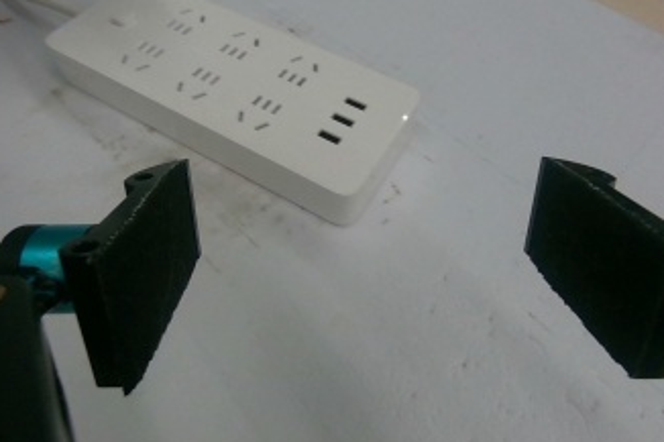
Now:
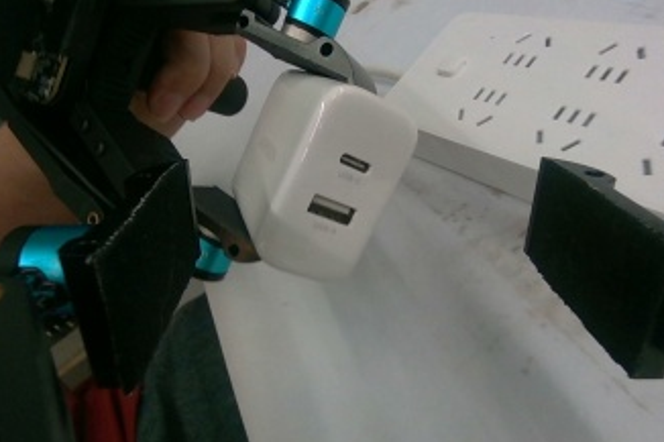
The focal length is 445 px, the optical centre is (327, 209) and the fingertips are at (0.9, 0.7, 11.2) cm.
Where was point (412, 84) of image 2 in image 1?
[86, 25]
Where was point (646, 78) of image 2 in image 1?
[255, 60]
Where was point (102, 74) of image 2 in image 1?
out of view
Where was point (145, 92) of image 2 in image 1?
out of view
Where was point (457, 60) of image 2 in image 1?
[129, 14]
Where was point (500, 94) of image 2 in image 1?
[158, 50]
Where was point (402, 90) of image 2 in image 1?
[76, 28]
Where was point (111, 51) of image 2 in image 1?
out of view
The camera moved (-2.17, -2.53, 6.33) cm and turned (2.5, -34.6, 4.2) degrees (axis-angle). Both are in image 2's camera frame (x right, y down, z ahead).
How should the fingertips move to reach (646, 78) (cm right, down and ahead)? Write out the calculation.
Same point in image 1: (255, 60)
Lens distortion: small
Without the rotation = (255, 60) rotated by (-2.5, 34.6, -4.2) degrees = (526, 66)
Shift in x = 526 - 646 = -120 px
Pixels from centre = 526 - 327 = 199 px
Depth = (focal length · move right - pixels from centre · move ahead) / shift = (445 · (-2.17) - 199 · 6.33) / (-120) = (-965.65 - 1259.67) / (-120) = -2225.32 / (-120) = 18.5 cm
Right of the camera ≈ 13.4 cm
Down from the camera ≈ -5.5 cm
Offset = (right, down, depth) - fingertips = (13.4, -5.5, 18.5) - (0.9, 0.7, 11.2) = (12.5, -6.2, 7.3) cm
If I closed now, would that point be between the fingertips? no
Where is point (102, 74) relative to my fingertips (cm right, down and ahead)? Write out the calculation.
Same point in image 1: out of view, so can't triangulate
Depth by eye ≈ 15.5 cm
Right of the camera = (x - centre x) · depth / focal length = (102 - 327) · 15.5 / 445 = -7.8 cm
Down from the camera = (y - centre y) · depth / focal length = (74 - 209) · 15.5 / 445 = -4.7 cm
Offset = (right, down, depth) - fingertips = (-7.8, -4.7, 15.5) - (0.9, 0.7, 11.2) = (-8.7, -5.4, 4.3) cm
If I closed now, would that point be between the fingertips? no
